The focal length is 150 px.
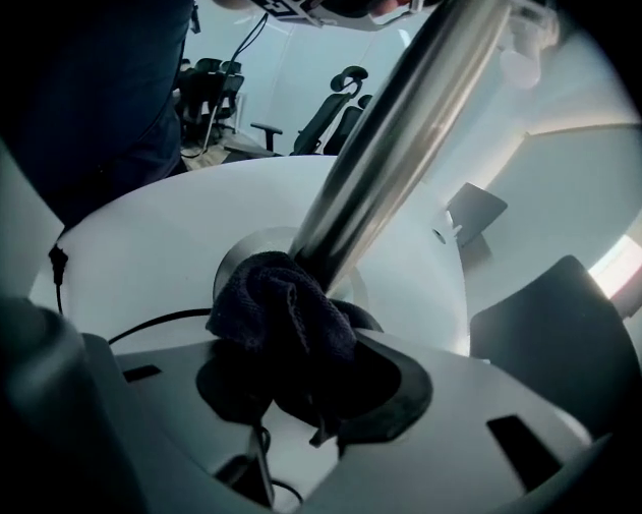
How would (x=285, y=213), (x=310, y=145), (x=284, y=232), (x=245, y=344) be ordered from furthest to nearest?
(x=310, y=145)
(x=285, y=213)
(x=284, y=232)
(x=245, y=344)

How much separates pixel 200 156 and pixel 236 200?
212.2 centimetres

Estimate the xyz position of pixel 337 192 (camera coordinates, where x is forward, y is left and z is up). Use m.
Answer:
(0.080, -0.009, 0.035)

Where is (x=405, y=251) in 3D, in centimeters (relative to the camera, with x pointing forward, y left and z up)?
(30.7, -18.2, 1.1)

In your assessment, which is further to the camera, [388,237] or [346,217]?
[388,237]

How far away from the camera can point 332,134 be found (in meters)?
1.343

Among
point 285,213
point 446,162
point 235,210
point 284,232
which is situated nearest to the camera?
point 284,232

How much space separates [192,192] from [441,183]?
172.0 cm

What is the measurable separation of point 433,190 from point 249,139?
8.510 ft

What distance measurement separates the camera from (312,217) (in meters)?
0.095

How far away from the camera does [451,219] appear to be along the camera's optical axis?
0.736 metres

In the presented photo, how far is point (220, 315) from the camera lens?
68 mm

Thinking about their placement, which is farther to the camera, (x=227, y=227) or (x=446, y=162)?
(x=446, y=162)

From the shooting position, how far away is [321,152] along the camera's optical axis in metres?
1.451

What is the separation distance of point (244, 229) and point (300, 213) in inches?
3.82

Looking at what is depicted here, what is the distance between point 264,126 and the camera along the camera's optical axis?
33.47 inches

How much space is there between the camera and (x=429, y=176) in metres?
1.171

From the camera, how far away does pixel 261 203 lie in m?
0.224

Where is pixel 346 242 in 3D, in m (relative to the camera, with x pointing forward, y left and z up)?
(0.090, -0.015, 0.009)

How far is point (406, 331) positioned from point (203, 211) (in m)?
0.328

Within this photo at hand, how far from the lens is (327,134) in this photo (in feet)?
4.501

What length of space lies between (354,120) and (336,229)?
1665 millimetres

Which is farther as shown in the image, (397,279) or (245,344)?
(397,279)
